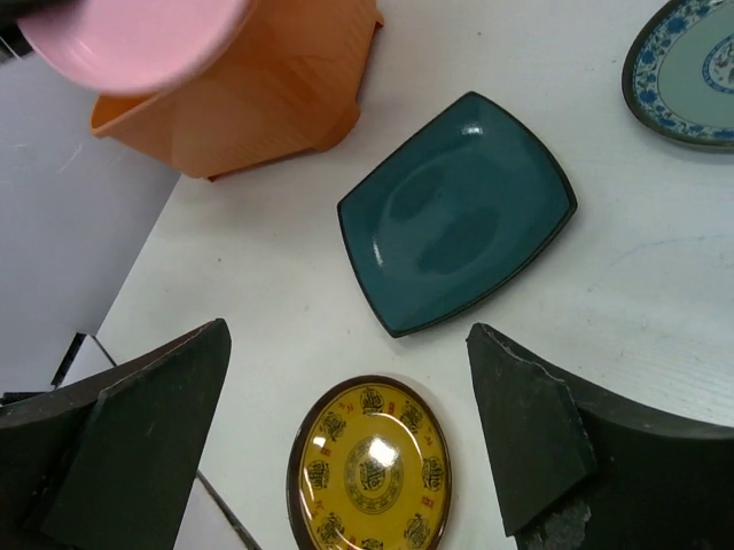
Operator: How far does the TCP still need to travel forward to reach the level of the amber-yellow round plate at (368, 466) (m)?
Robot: 0.026
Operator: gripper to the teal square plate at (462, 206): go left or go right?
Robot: right
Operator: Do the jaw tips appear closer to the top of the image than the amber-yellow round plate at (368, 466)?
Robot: Yes
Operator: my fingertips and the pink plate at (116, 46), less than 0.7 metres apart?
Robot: Yes
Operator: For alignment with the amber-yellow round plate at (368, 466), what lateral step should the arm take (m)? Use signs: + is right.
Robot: +0.007
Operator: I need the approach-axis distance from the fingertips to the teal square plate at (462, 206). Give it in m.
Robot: 0.200
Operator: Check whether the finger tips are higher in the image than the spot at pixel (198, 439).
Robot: Yes
